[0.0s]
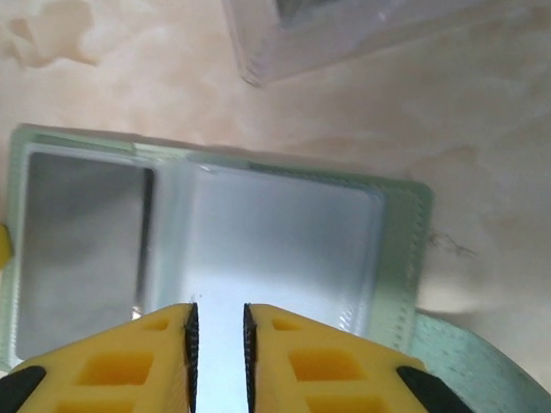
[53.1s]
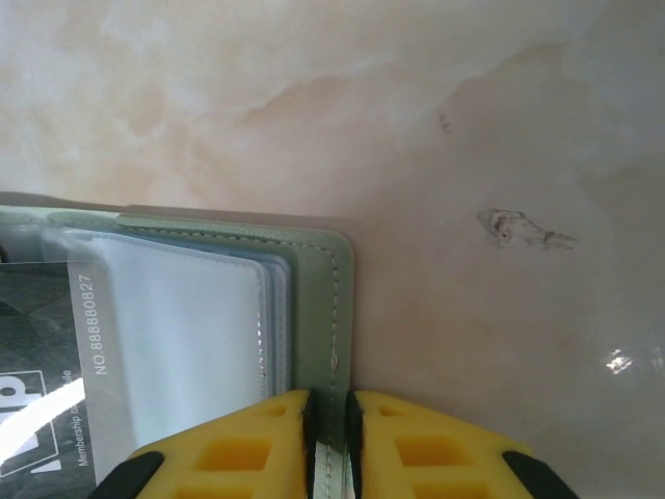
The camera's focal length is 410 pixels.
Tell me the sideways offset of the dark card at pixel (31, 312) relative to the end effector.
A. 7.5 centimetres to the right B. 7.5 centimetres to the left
B. 7.5 centimetres to the left
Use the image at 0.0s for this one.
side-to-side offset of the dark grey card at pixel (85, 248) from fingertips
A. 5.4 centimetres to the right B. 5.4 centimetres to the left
B. 5.4 centimetres to the left
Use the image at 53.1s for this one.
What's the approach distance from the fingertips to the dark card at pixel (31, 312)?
1.6 centimetres
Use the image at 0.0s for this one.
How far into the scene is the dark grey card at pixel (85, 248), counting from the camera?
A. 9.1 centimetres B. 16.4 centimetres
B. 16.4 centimetres
